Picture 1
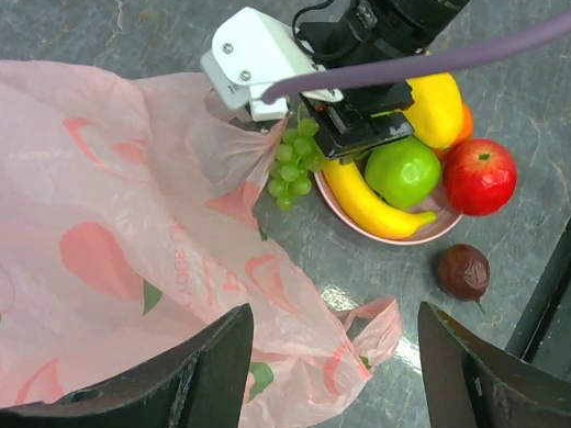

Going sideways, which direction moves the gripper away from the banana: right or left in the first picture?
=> left
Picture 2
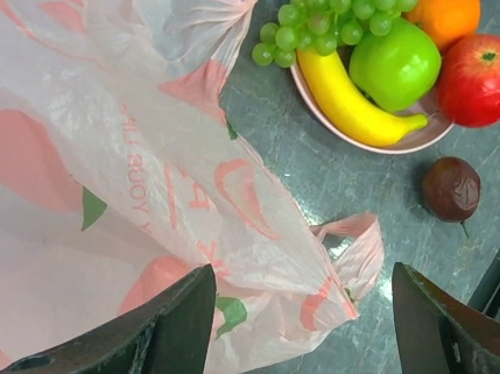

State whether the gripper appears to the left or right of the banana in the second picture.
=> left
